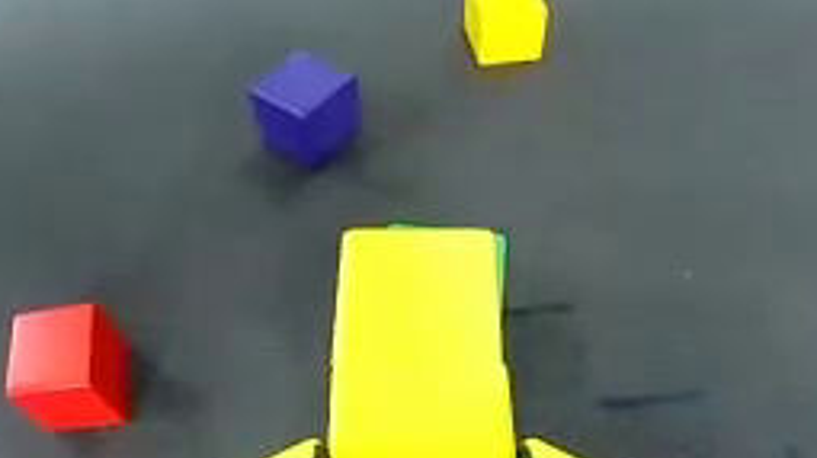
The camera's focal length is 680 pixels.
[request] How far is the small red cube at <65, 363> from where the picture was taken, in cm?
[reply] 18 cm
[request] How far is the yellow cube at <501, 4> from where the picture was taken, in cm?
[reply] 29 cm
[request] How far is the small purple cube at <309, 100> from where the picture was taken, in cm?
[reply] 25 cm
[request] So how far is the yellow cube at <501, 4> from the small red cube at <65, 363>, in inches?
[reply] 9 in
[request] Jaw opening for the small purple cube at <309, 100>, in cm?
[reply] 4 cm
